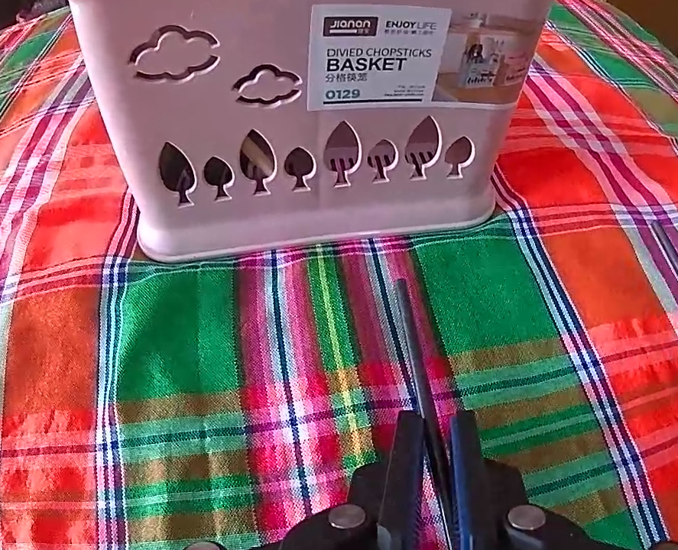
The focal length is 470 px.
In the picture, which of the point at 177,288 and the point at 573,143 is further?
the point at 573,143

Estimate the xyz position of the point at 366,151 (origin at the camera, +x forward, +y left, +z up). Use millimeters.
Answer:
(154, -8, 41)

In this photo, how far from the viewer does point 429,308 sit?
0.515ft

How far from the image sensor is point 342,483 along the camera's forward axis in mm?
121

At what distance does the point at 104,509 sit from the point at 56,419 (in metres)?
0.035

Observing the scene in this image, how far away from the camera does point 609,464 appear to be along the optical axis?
120 mm

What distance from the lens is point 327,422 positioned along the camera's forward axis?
13.3 centimetres

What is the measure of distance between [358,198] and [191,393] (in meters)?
0.089

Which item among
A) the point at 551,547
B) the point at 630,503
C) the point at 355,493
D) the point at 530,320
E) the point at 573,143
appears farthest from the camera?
the point at 573,143

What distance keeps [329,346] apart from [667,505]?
0.123m

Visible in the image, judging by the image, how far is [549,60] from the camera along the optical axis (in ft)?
0.938

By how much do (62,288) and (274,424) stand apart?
10.1cm

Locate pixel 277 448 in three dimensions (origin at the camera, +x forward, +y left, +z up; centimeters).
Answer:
(12.9, 1.9, -4.9)

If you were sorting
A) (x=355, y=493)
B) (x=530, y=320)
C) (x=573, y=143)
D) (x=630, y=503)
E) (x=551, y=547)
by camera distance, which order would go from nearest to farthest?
(x=551, y=547), (x=355, y=493), (x=630, y=503), (x=530, y=320), (x=573, y=143)

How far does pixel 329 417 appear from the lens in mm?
133

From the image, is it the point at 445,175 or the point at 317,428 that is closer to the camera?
the point at 317,428

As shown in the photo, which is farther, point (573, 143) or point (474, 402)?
point (573, 143)

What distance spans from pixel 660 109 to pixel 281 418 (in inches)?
12.17

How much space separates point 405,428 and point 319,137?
9.2cm

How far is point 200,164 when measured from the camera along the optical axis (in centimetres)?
14.7

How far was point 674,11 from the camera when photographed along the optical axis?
3.581 feet

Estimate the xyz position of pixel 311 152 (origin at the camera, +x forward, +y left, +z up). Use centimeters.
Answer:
(15.0, 1.0, 4.0)

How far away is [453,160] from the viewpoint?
16.2 cm
